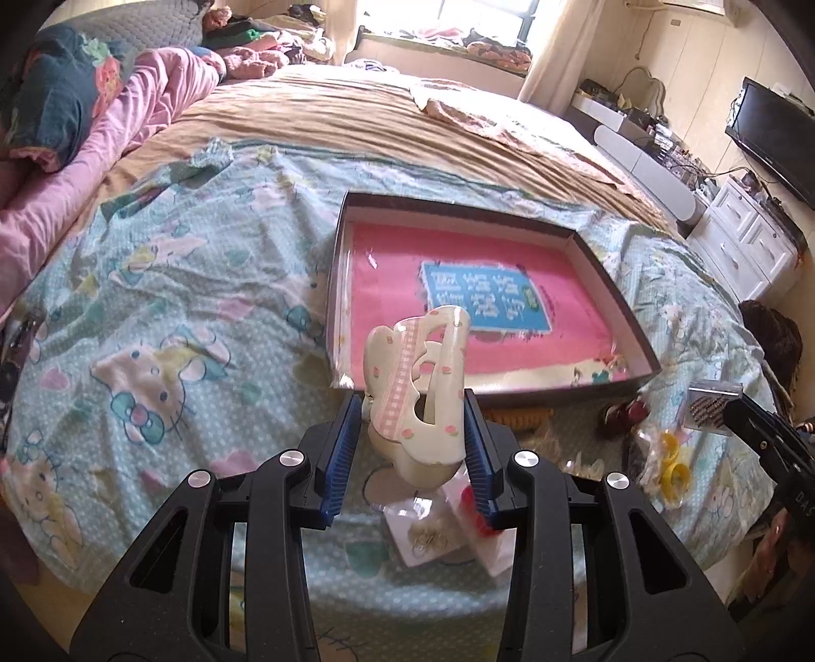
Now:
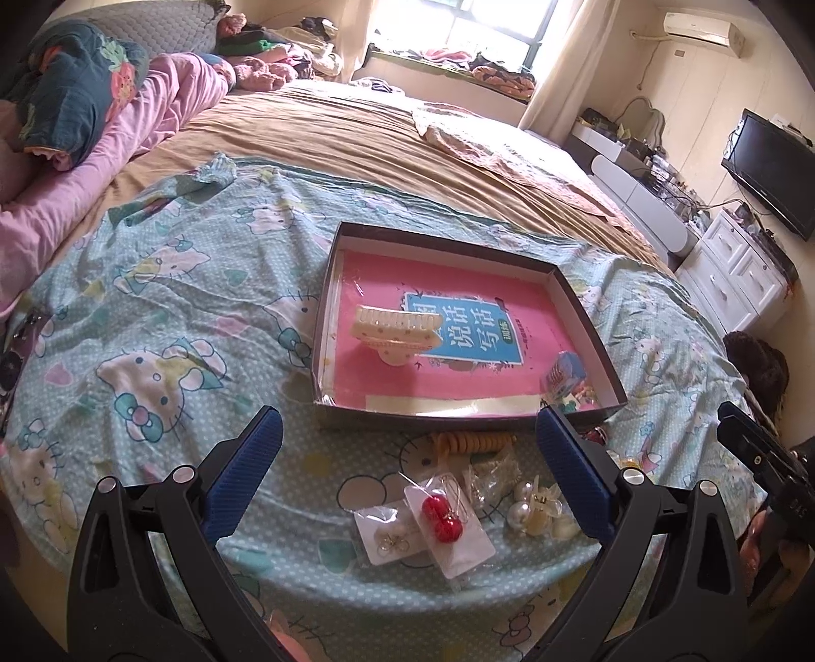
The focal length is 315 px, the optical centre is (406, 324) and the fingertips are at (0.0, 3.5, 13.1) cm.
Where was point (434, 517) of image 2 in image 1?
[475, 507]
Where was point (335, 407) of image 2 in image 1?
[355, 389]
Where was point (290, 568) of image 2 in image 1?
[314, 576]
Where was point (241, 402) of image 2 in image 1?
[248, 391]
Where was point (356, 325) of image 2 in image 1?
[371, 298]
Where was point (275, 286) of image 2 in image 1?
[280, 263]
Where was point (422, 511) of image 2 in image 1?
[461, 502]
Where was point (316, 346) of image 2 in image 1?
[329, 323]
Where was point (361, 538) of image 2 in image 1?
[393, 537]
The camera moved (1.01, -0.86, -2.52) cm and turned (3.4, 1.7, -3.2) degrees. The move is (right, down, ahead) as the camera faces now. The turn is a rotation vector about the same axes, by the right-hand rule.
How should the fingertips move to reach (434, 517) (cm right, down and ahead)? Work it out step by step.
Match in image 1: (475, 507)
Lens distortion: too large to triangulate
Depth by eye ≈ 16.1 cm
Right of the camera ≈ 1.6 cm
Down from the camera ≈ 11.4 cm
Offset = (right, down, depth) - fingertips = (1.6, 11.4, 16.1) - (0.0, 3.5, 13.1) = (1.6, 7.9, 3.0) cm
Is that point where the fingertips would close? no
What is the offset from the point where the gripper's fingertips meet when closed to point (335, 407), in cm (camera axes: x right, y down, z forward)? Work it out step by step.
Match in image 1: (355, 389)
Lens distortion: small
Corrected for the turn = (355, 389) rotated by (-3.4, -1.7, 3.2) degrees = (340, 406)
Parallax in x = 340 - 335 = 5 px, too small to triangulate
Depth by eye ≈ 18.9 cm
Right of the camera ≈ -4.5 cm
Down from the camera ≈ 5.2 cm
Offset = (right, down, depth) - fingertips = (-4.5, 5.2, 18.9) - (0.0, 3.5, 13.1) = (-4.5, 1.7, 5.8) cm
Is that point where the fingertips would close? no
